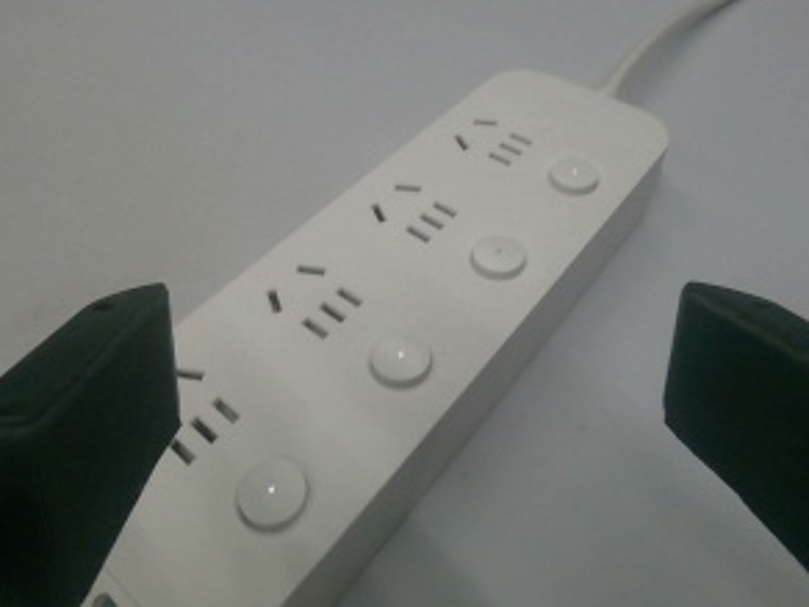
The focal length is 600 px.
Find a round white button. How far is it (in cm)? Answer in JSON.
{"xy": [272, 486], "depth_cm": 12.4}
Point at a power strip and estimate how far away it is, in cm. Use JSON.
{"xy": [356, 350], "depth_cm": 14.7}
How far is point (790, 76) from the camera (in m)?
0.267
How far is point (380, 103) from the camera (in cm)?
26.5
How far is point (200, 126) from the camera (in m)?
0.259
